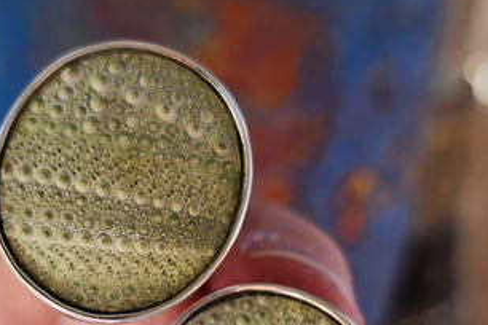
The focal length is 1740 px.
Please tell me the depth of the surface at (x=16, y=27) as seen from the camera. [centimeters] About 19.9 centimeters.
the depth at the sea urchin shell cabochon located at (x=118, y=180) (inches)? About 5.6 inches.
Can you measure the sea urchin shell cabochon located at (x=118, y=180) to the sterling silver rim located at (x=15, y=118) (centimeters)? About 1.0 centimeters.
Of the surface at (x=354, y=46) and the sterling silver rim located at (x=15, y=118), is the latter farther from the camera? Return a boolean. False
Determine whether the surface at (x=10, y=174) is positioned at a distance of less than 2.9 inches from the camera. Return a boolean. False
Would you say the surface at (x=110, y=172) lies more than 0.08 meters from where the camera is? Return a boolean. True
